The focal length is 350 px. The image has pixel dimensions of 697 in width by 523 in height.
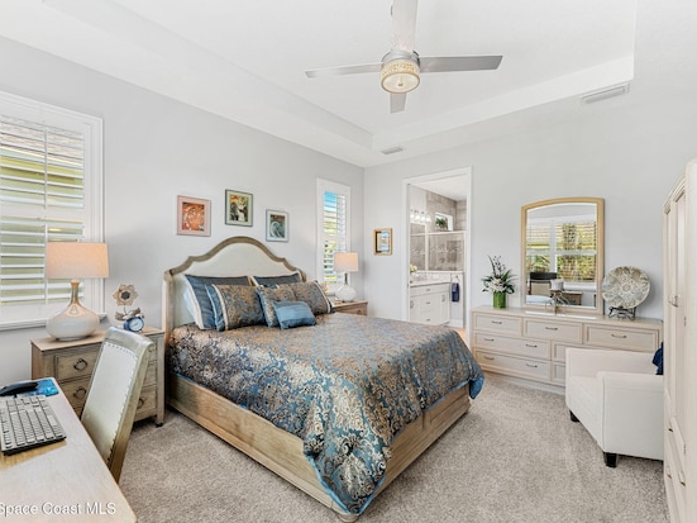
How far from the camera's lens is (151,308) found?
10.3 feet

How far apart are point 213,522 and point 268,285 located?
2193 mm

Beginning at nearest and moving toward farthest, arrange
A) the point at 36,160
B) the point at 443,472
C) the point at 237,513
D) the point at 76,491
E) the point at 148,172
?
1. the point at 76,491
2. the point at 237,513
3. the point at 443,472
4. the point at 36,160
5. the point at 148,172

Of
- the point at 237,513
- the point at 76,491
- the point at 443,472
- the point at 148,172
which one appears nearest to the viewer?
the point at 76,491

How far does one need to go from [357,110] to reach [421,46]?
122cm

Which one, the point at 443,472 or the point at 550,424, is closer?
the point at 443,472

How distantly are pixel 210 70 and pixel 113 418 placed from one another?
8.91ft

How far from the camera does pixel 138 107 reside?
3069 mm

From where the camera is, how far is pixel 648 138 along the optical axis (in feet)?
10.8

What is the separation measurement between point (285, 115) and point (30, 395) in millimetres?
2991

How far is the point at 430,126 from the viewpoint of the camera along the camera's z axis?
13.2ft

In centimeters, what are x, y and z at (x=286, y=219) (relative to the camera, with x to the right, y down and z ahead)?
(-76, -51, 432)

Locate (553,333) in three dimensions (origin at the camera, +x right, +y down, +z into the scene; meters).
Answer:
(2.00, 0.70, 3.43)

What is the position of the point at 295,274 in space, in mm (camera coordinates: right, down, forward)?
(-618, 148, 4102)

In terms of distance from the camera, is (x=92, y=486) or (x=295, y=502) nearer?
(x=92, y=486)

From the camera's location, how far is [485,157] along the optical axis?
4.25m

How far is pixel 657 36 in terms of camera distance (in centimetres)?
228

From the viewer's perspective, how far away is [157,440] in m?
2.52

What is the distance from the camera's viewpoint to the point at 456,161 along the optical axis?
448cm

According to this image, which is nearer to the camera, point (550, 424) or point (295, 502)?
point (295, 502)

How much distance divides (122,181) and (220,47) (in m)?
1.37

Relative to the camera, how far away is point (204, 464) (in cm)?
223

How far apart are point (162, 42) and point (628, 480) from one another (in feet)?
13.7
